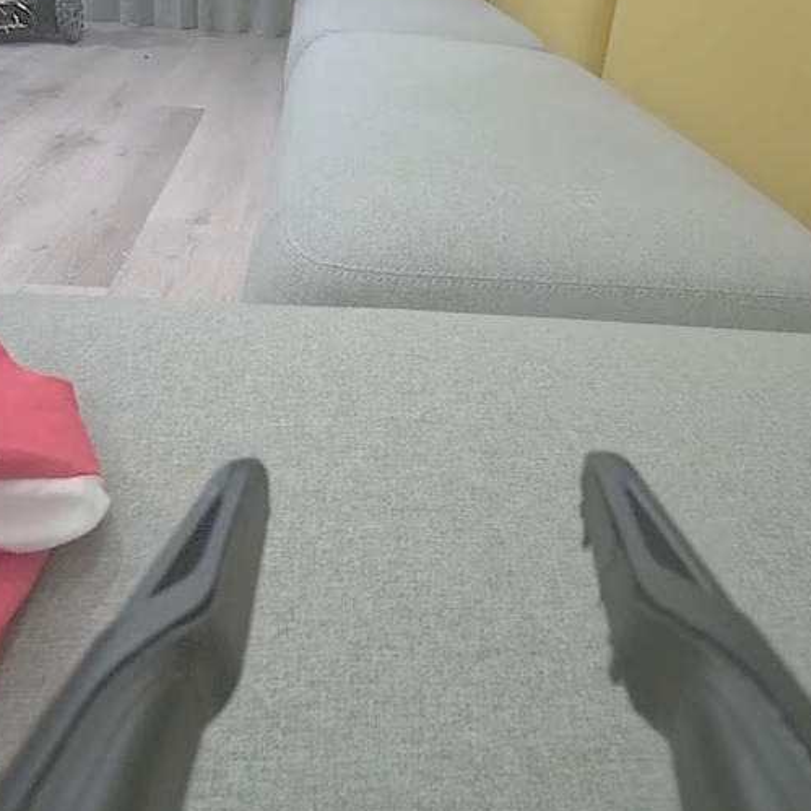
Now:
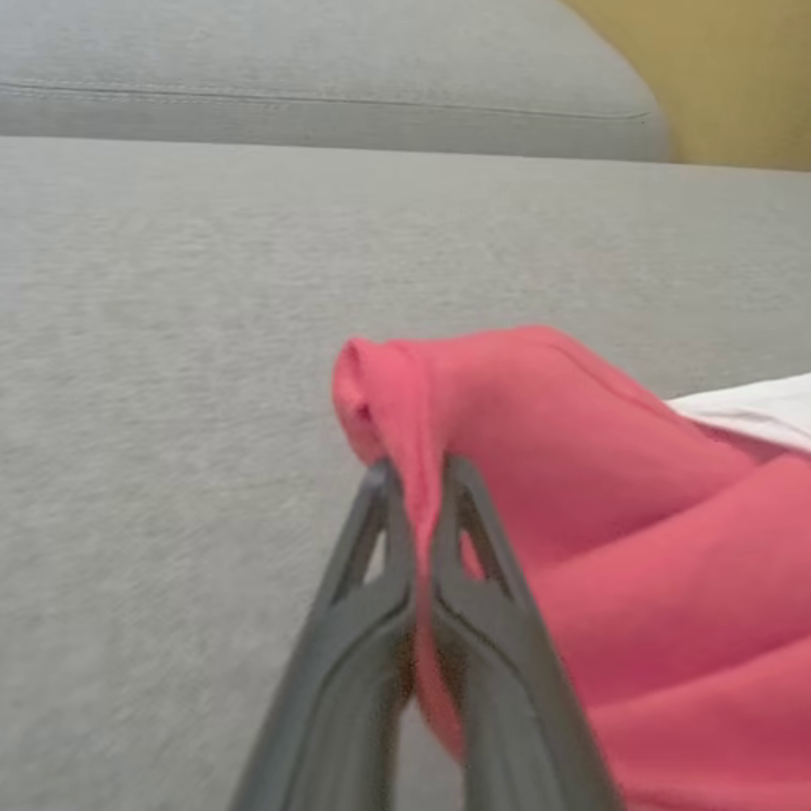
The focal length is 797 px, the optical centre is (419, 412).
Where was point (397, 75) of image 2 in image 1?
[647, 267]
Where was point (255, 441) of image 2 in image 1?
hidden
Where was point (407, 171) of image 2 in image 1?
[676, 339]
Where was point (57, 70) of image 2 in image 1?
[404, 262]
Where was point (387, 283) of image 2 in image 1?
[677, 412]
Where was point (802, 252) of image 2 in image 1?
out of view
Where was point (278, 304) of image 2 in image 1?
[609, 421]
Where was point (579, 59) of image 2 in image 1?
[795, 253]
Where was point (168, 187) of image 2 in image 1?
[518, 345]
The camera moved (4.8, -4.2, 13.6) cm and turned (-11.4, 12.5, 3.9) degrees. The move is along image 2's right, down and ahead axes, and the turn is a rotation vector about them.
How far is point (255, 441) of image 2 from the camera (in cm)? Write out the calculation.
Same point in image 1: hidden, so can't triangulate
Depth by eye ~ 20.2 cm
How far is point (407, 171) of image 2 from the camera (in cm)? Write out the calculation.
Same point in image 1: (676, 339)
Lens distortion: small
Without the rotation = (676, 339) rotated by (11.4, -12.5, -3.9) degrees = (489, 169)
Shift in x = 489 - 407 = 82 px
Pixels from centre = 489 - 419 = 70 px
Depth = (focal length * move right - pixels from centre * move ahead) / shift = (797 * 4.8 - 70 * 13.6) / 82 = (3825.6 - 952) / 82 = 2873.6 / 82 = 35.0 cm
